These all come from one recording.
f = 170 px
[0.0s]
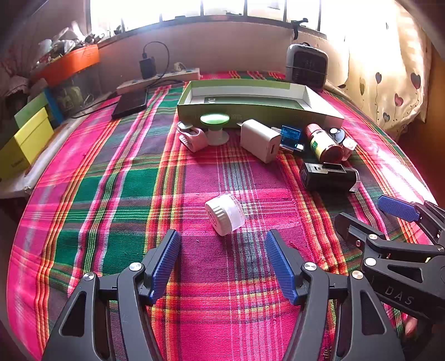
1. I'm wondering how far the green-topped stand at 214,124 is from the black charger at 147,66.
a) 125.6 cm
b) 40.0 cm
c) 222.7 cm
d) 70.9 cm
b
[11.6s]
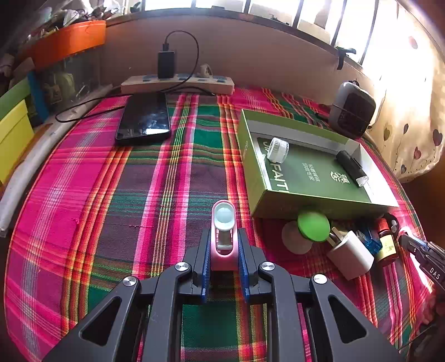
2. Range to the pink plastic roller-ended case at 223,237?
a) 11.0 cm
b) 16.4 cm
a
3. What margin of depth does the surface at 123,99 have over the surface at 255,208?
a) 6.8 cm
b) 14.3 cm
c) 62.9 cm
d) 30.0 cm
b
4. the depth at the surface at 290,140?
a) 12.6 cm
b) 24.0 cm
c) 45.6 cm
b
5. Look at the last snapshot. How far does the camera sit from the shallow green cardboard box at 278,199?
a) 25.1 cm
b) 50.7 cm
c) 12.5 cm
c
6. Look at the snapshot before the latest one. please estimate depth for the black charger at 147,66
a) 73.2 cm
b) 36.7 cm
b
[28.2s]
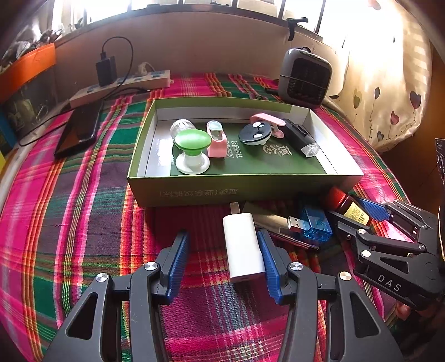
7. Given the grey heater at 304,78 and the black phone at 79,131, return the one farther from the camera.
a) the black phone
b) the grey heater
b
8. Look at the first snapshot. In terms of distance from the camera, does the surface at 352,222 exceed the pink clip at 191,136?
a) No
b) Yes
a
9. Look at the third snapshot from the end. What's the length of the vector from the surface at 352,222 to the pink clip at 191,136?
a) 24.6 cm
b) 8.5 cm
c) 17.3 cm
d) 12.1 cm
c
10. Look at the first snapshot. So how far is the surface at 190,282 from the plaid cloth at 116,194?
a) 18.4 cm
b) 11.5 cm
b
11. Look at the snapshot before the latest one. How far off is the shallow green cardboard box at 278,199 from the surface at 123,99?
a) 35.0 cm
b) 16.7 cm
a
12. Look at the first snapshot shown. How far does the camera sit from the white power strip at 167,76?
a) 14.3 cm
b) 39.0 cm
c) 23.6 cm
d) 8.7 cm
b
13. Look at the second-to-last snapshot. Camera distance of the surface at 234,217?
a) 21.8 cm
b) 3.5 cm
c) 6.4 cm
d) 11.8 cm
d
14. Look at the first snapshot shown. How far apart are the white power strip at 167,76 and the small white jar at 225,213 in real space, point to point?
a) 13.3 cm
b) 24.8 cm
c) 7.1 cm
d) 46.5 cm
d
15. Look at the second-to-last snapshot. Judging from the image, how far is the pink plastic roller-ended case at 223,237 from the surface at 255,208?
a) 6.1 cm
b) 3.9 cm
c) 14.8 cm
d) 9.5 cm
b
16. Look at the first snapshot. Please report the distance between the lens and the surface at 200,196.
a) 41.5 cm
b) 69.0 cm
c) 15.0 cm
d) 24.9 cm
c
